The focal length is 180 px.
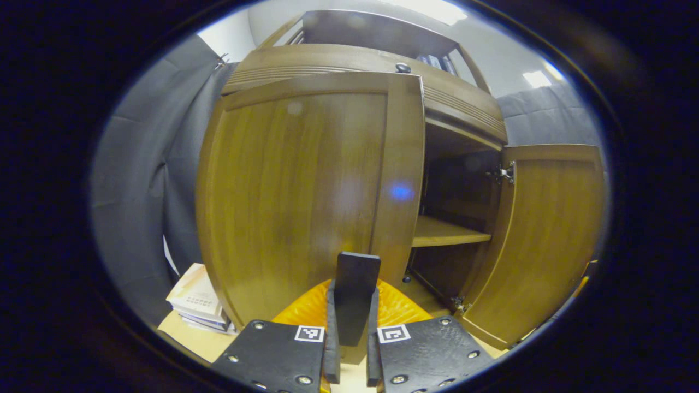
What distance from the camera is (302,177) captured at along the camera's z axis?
0.456 ft

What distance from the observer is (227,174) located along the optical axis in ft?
0.45

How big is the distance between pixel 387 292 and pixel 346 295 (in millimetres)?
31

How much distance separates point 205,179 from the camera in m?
0.13

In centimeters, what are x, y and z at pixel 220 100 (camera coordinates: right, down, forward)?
(-14.1, -12.4, 12.4)

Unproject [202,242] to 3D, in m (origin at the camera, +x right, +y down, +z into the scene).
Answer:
(-0.161, 0.054, 0.138)

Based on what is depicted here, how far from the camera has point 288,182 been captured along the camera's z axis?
139 mm

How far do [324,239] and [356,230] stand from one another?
0.093ft

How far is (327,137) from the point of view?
0.14 m

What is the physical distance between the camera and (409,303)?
0.09 m

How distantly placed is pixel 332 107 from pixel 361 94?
30mm

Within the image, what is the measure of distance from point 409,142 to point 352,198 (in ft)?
0.23

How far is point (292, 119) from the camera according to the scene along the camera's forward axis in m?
0.14

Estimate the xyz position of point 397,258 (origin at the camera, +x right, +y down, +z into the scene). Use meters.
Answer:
(0.042, 0.057, 0.136)

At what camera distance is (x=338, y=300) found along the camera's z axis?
115 mm

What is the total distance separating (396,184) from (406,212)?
0.03 metres

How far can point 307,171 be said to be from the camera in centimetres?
13.9

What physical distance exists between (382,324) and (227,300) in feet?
0.66
